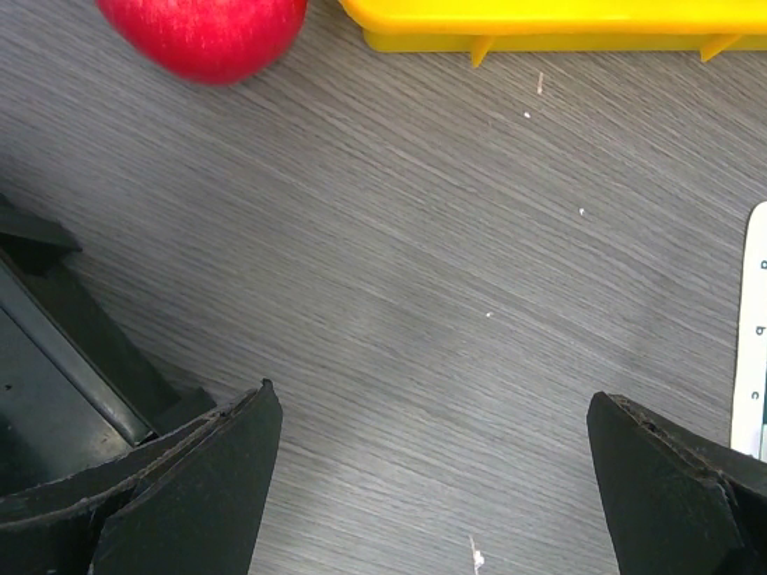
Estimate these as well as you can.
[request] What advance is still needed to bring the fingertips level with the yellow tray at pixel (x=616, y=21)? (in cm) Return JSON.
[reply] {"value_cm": 15.2}
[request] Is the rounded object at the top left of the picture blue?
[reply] No, it is red.
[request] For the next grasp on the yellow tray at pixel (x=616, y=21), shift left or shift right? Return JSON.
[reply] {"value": "right"}
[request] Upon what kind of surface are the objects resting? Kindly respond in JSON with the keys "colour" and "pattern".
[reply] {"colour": "grey", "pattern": "wood grain"}
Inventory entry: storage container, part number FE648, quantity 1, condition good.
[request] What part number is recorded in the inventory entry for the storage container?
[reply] The recorded part number is FE648.
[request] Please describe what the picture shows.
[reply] Two dark gripper fingers extend over a grey, wood-grained surface, with a rounded red object, the edge of a yellow plastic item, a black object and a white-edged item around the sides.
